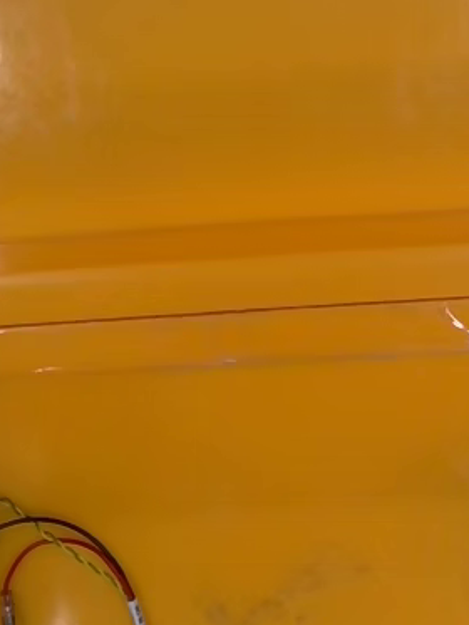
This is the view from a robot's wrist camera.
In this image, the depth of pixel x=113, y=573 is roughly 11.0in.
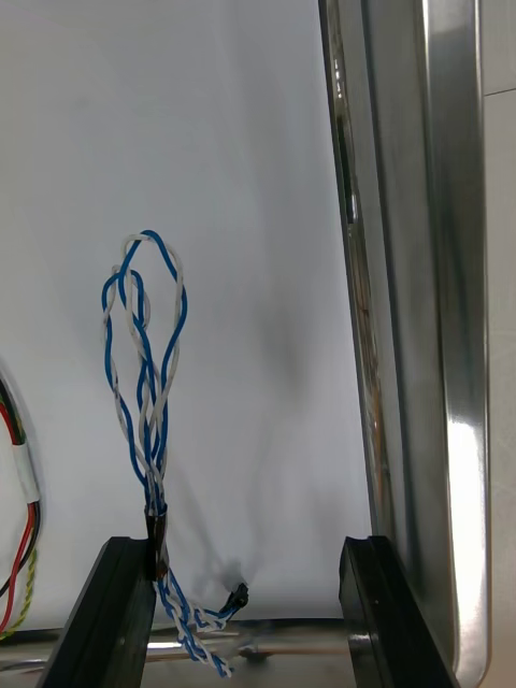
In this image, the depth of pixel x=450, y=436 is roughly 4.1in.
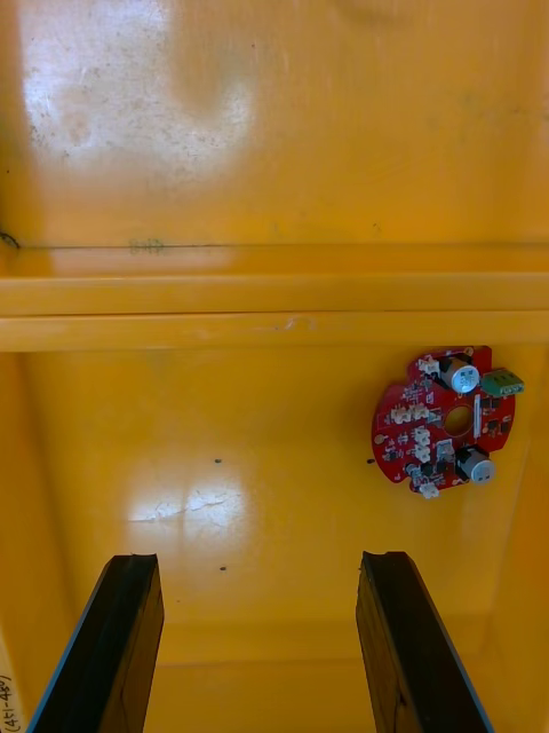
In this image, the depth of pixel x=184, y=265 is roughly 8.0in.
